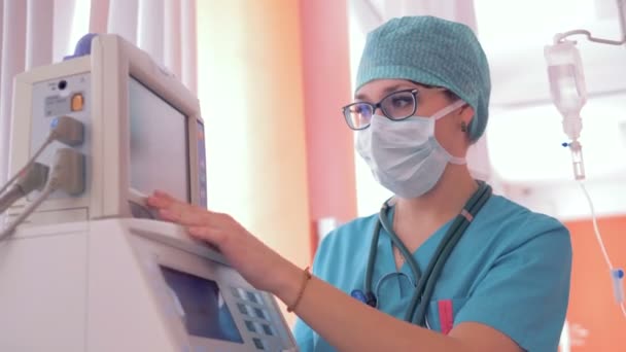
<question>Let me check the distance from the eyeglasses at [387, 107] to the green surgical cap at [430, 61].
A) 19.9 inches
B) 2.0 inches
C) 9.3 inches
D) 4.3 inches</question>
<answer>D) 4.3 inches</answer>
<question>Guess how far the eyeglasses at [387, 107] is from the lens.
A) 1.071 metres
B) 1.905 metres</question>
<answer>B) 1.905 metres</answer>
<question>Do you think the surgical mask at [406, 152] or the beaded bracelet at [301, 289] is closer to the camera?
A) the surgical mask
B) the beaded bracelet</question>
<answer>B) the beaded bracelet</answer>
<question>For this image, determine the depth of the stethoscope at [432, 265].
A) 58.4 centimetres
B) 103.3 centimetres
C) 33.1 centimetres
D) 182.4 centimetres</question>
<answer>D) 182.4 centimetres</answer>
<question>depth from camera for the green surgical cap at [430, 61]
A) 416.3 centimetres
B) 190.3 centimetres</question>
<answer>B) 190.3 centimetres</answer>
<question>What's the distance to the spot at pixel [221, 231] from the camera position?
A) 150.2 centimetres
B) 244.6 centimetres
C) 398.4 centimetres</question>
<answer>A) 150.2 centimetres</answer>
